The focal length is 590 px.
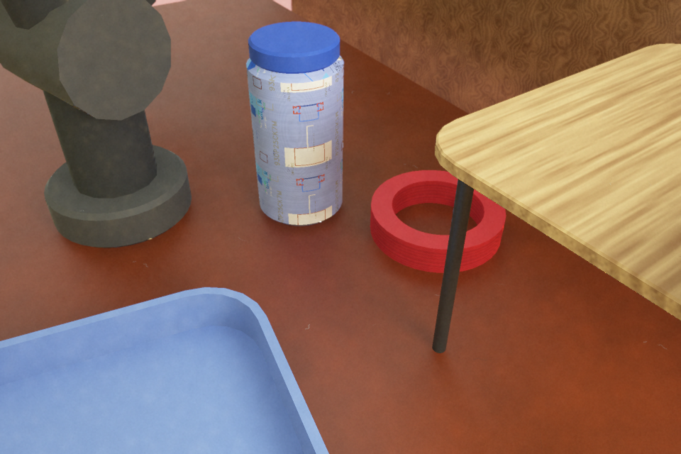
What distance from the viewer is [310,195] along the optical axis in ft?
1.582

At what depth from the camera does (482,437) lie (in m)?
0.350

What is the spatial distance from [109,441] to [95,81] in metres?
0.233

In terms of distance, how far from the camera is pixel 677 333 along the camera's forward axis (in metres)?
0.415

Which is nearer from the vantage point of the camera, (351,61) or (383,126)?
(383,126)

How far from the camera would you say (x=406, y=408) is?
14.38 inches

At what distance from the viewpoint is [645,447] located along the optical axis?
0.345 meters

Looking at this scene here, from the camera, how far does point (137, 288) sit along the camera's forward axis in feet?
1.465

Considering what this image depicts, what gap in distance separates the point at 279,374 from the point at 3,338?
205mm

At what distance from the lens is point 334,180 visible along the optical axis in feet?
1.608

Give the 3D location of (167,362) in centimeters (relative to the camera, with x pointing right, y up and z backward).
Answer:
(-11.4, -8.9, -38.8)

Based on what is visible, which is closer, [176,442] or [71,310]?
[176,442]

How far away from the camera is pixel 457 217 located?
12.97 inches

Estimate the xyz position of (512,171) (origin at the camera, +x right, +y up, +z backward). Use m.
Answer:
(0.081, 0.026, -0.279)

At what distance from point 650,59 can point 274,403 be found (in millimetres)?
326

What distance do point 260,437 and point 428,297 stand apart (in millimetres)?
163
